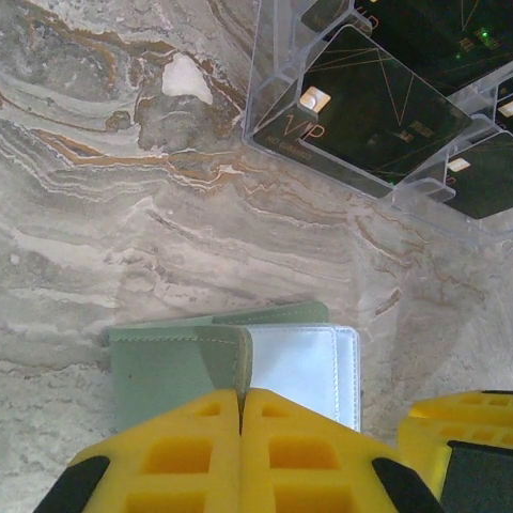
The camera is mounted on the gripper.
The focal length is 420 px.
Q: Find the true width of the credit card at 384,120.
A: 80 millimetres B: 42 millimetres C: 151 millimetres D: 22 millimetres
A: B
